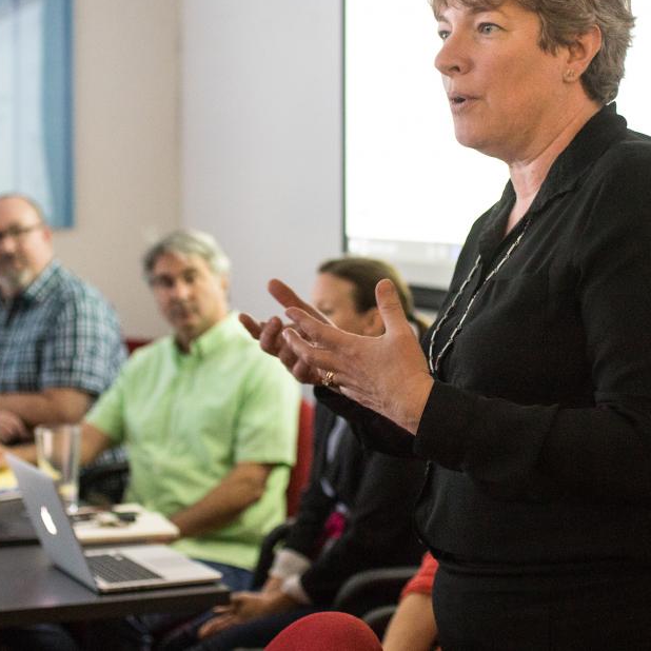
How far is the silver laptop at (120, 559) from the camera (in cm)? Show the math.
Endpoints: (7, 459), (222, 582)
Real size: about 43.2 cm
Apparent size = sqrt((222 - 7)^2 + (582 - 459)^2) = 248 px
Focal length: about 1280 px
Distance from the camera = focal length * real size / apparent size = 1280 * 43.2 / 248 = 223.0 cm
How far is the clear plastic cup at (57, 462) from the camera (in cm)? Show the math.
Endpoints: (68, 424), (68, 509)
Real size: about 18.3 cm
Apparent size = 509 - 424 = 85 px
Distance from the camera = focal length * real size / apparent size = 1280 * 18.3 / 85 = 275.6 cm
